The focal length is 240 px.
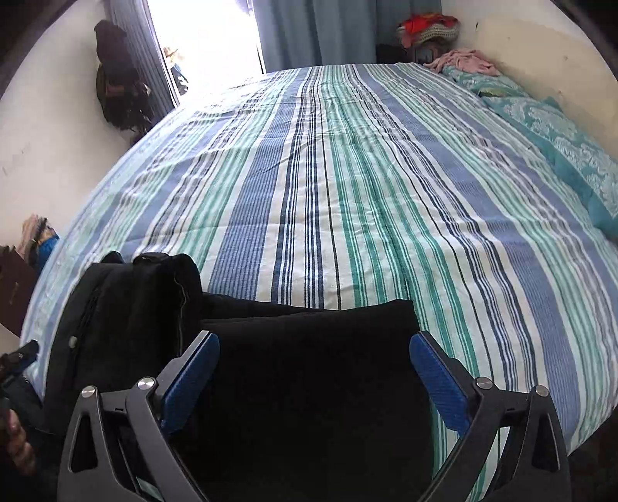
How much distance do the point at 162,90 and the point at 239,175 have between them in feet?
8.143

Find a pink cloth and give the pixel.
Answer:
(464, 62)

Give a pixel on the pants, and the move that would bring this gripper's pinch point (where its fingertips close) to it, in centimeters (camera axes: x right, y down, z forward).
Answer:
(309, 348), offset (-0.3, 2.9, 5.4)

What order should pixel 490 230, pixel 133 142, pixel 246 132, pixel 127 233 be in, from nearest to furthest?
pixel 490 230, pixel 127 233, pixel 246 132, pixel 133 142

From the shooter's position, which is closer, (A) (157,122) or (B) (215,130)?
(B) (215,130)

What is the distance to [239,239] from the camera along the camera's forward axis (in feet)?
0.951

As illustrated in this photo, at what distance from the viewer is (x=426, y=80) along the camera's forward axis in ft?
2.505

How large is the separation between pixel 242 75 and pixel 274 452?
306.8 centimetres

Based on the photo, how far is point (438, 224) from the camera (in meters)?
0.275

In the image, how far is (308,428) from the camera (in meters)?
0.149

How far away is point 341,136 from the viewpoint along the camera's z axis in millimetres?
440

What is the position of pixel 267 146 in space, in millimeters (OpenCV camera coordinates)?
(-94, -246, 443)

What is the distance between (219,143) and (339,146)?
30.5 centimetres

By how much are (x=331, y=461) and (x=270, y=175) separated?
39.2 cm

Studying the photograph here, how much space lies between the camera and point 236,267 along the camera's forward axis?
26.4 centimetres

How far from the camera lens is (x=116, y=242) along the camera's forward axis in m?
0.335

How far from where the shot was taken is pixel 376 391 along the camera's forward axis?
0.527ft

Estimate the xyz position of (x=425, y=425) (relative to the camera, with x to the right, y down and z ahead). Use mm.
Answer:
(88, 124, 138)

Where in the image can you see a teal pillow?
(560, 135)

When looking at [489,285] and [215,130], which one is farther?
[215,130]
